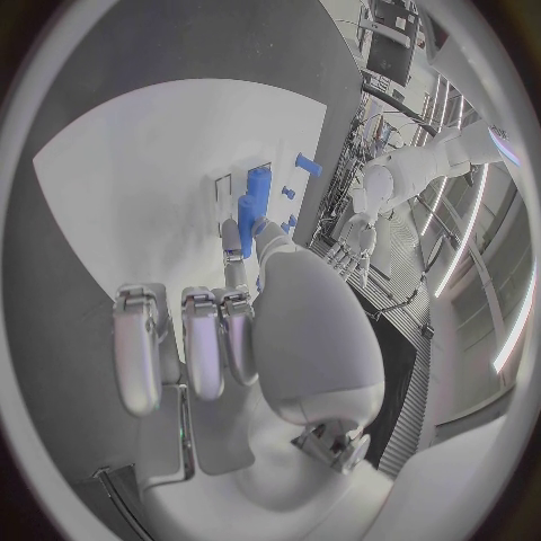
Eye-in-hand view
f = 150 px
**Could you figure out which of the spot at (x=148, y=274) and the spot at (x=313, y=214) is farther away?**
spot at (x=313, y=214)

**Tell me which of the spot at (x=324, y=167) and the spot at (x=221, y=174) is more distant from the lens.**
spot at (x=324, y=167)

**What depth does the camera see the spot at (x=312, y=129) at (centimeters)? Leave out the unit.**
23

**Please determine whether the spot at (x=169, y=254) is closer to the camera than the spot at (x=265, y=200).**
Yes.

